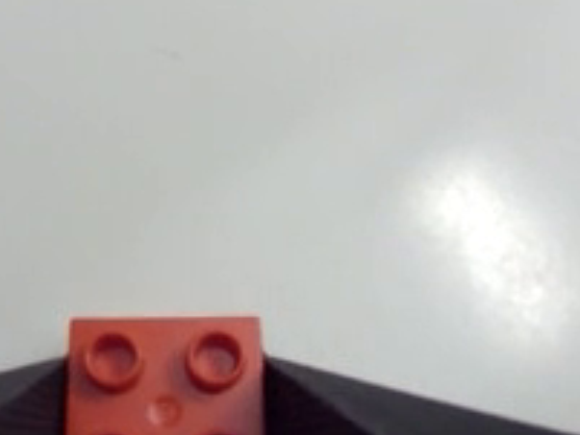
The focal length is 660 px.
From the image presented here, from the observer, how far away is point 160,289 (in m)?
0.126

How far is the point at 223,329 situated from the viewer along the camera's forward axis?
104 mm

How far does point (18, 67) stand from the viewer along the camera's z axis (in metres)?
0.141

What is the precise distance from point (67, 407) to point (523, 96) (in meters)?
0.136

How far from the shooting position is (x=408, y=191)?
147 mm

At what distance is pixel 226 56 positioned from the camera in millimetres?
153

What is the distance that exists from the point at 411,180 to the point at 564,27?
8.4 centimetres

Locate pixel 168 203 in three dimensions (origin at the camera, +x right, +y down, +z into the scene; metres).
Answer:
(-0.025, -0.003, 0.134)

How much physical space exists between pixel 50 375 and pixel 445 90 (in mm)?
118

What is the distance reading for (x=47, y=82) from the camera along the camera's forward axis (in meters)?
0.140

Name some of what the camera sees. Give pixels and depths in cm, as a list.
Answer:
- small red brick [165,413]: 9.8 cm

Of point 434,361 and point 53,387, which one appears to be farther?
point 434,361

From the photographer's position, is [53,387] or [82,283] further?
[82,283]

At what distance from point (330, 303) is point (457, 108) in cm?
6.3

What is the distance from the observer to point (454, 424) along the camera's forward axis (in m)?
0.067

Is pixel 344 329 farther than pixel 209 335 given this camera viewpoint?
Yes

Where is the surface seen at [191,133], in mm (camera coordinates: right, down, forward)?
(-21, -18, 142)

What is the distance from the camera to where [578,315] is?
0.143 metres
